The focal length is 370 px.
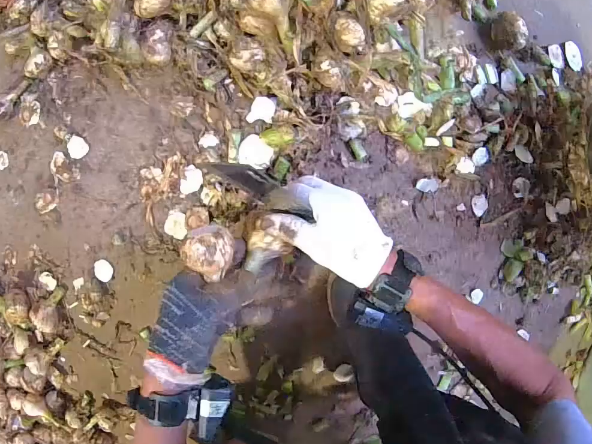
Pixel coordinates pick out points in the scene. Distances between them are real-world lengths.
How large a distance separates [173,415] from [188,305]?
117 millimetres

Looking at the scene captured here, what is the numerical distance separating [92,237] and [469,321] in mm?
562

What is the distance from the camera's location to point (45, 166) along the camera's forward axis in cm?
51.8

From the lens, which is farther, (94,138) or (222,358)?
(222,358)

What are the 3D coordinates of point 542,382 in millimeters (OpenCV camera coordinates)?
(255, 149, 288)

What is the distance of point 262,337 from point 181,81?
0.423 metres

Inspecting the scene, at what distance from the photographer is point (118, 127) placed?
0.512 meters

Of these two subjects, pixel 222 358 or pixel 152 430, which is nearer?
pixel 152 430

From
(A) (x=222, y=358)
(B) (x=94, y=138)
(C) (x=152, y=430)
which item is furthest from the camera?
(A) (x=222, y=358)

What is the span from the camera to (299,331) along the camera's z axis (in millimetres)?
589

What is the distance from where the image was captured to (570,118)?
0.497m

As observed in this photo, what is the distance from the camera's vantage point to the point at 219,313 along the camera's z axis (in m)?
0.340

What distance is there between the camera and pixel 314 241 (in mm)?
349

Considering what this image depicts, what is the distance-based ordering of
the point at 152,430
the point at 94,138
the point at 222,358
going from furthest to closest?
the point at 222,358, the point at 94,138, the point at 152,430

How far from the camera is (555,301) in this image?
1.955 ft

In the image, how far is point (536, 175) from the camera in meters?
0.523

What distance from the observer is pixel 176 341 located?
1.038 ft

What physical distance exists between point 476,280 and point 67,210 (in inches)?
28.05

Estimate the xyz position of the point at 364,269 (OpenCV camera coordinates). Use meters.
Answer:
(0.065, 0.043, 0.343)

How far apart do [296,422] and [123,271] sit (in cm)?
42.9

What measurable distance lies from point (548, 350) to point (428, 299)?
540 millimetres

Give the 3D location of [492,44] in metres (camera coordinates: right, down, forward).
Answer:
(0.313, -0.300, 0.485)
